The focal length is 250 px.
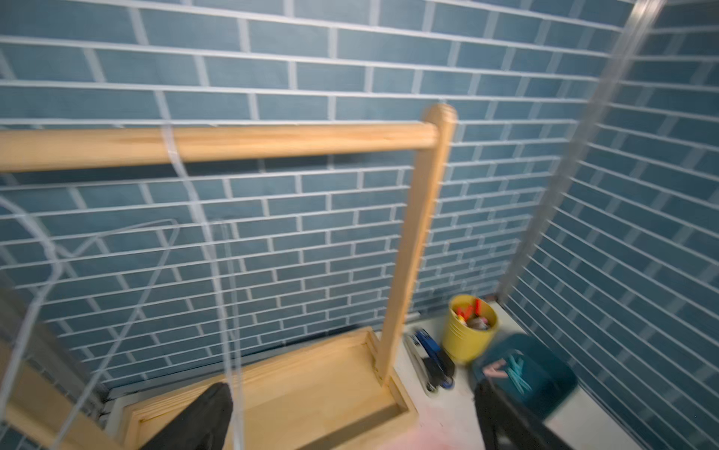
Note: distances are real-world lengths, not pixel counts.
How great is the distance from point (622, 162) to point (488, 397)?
0.794 m

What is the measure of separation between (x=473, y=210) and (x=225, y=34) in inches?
23.39

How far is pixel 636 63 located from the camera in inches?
21.08

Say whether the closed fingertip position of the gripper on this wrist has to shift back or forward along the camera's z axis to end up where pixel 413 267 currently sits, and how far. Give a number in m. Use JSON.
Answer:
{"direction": "forward", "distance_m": 0.282}

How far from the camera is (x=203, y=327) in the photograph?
54.6cm

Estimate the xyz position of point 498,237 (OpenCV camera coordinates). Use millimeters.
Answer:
(428, -8, 734)

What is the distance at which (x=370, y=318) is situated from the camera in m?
0.750

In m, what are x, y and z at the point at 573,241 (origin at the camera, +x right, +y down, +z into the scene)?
(0.611, 0.000, 0.691)

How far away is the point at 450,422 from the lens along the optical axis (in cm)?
57.4

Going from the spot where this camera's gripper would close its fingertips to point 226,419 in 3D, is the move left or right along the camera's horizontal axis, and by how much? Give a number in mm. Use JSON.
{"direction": "left", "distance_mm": 44}

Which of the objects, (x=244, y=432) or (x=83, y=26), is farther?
(x=244, y=432)

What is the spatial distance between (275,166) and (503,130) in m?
0.477

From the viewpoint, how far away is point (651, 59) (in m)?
0.519

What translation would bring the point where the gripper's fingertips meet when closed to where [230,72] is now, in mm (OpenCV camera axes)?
(-162, -259, 240)

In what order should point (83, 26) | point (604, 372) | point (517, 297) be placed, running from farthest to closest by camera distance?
point (517, 297), point (604, 372), point (83, 26)

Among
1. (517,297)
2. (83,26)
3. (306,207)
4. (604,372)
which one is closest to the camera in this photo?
(83,26)

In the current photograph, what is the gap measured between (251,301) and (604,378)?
35.68 inches

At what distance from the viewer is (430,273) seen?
0.714 meters

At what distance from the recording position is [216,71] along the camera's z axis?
33.0 cm

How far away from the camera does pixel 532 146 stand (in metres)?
0.587

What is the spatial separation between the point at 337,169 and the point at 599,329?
0.774m

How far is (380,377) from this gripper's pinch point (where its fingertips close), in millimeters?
566

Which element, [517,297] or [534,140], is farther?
[517,297]

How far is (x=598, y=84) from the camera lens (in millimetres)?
552

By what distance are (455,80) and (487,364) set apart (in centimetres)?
63.0

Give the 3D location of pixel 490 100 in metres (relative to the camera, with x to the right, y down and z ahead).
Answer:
(0.270, -0.256, 0.490)
